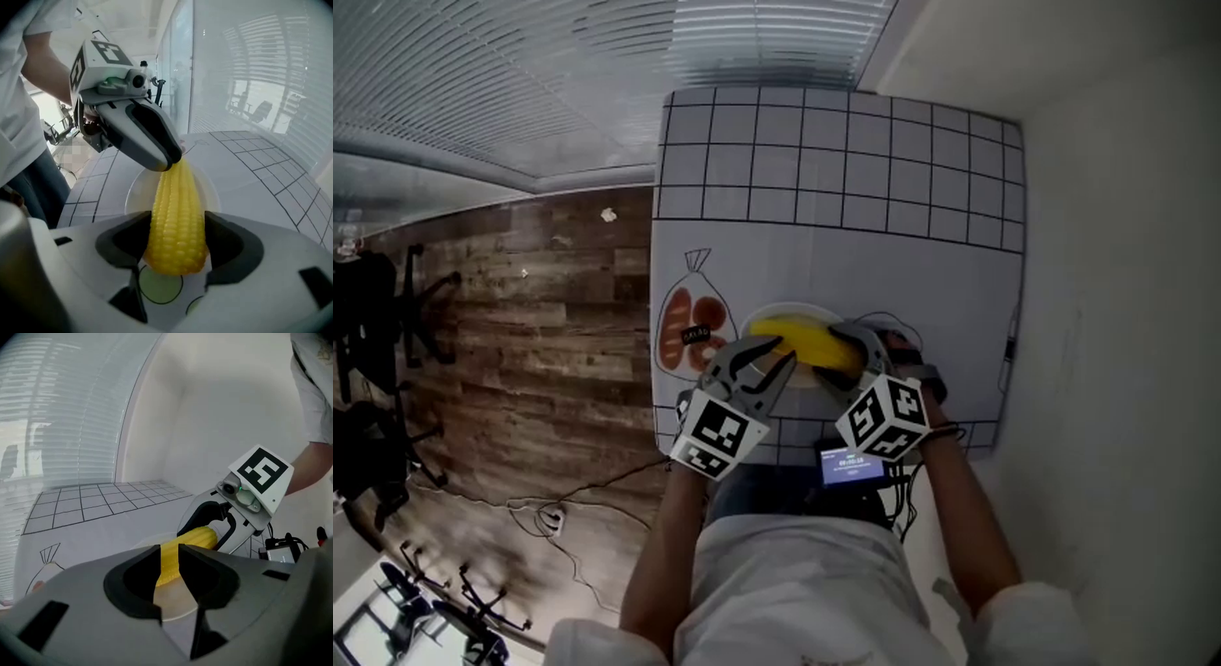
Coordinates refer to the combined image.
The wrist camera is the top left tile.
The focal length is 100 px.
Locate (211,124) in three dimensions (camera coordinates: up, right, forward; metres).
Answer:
(0.311, 0.328, 0.638)

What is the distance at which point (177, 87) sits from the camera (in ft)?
3.750

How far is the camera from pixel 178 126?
1.533 meters

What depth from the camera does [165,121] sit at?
0.131 metres

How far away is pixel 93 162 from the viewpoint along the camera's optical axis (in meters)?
0.240

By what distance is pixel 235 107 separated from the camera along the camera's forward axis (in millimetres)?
387

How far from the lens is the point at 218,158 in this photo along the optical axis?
0.657ft

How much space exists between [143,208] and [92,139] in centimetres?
13.8

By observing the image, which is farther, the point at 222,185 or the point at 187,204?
the point at 222,185

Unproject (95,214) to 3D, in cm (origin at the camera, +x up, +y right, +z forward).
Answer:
(-7.4, -11.2, 13.0)

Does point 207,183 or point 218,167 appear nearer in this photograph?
point 207,183

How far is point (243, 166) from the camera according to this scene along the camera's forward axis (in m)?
0.172

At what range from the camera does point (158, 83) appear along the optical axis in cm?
121.3

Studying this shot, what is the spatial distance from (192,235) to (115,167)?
0.688 feet

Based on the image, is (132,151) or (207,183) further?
(207,183)

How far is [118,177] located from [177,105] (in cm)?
152.1

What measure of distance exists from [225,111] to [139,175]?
59.7cm
